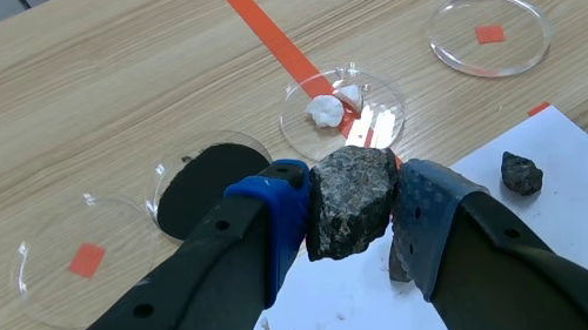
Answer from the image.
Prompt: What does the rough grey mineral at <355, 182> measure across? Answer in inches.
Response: approx. 0.9 inches

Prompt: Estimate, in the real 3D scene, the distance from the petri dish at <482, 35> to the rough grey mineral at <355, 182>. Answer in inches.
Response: approx. 11.8 inches

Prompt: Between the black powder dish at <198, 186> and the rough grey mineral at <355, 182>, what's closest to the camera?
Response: the rough grey mineral

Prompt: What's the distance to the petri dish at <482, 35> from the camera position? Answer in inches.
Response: approx. 14.7 inches

